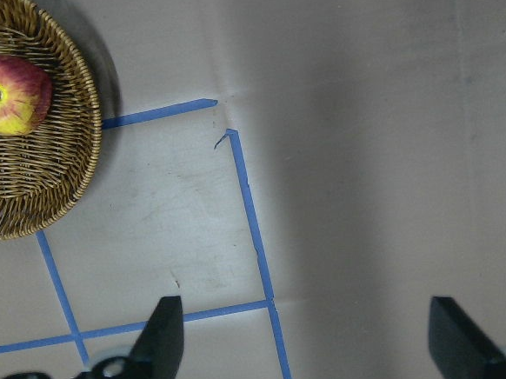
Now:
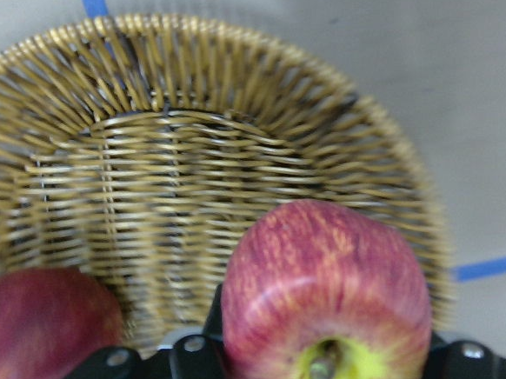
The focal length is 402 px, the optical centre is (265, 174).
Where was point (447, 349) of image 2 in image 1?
on the gripper
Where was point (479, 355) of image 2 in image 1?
on the gripper
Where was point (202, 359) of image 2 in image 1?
on the gripper
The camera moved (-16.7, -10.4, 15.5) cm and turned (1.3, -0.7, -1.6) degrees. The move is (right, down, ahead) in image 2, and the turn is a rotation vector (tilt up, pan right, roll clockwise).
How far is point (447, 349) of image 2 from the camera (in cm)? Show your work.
Same point in image 1: it moves with the camera, so can't triangulate
Depth: about 10.8 cm
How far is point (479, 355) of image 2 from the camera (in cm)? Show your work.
Same point in image 1: it moves with the camera, so can't triangulate
Depth: about 10.5 cm
